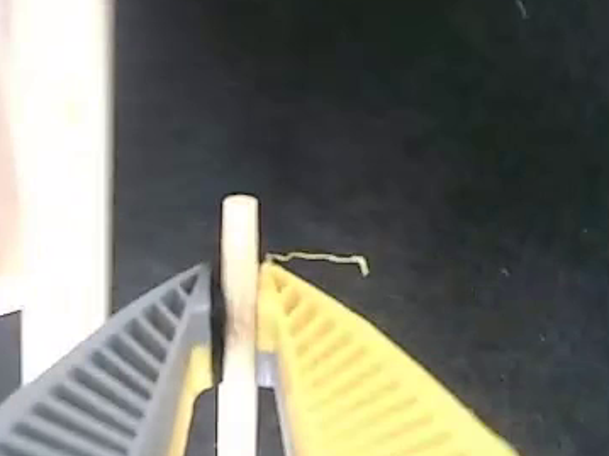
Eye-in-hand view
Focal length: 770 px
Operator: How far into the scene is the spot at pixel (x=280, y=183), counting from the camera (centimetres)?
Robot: 18 centimetres
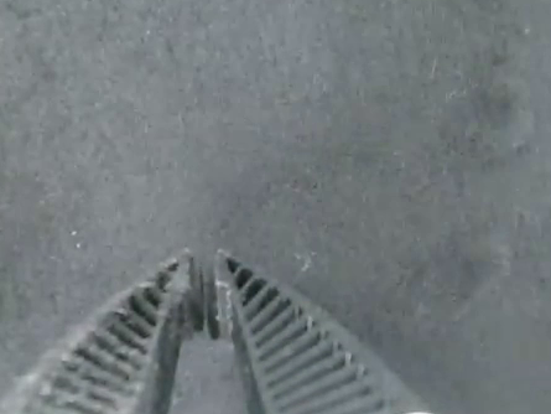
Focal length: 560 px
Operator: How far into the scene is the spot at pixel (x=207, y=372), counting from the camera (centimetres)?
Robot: 14 centimetres
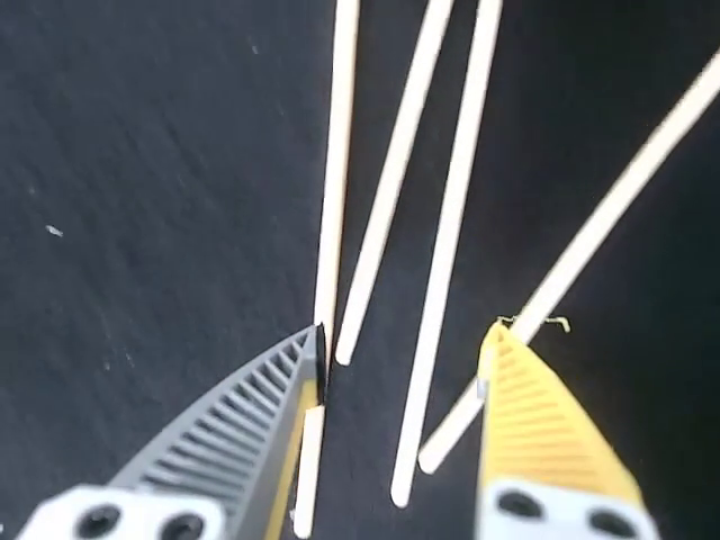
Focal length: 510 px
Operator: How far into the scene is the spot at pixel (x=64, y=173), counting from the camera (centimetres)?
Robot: 16 centimetres
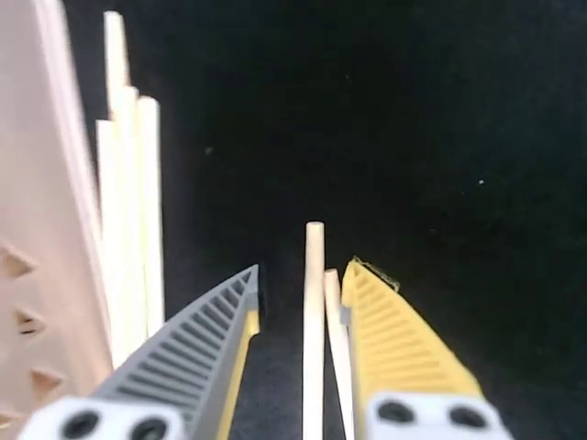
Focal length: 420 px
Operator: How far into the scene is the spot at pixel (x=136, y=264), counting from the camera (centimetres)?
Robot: 13 centimetres
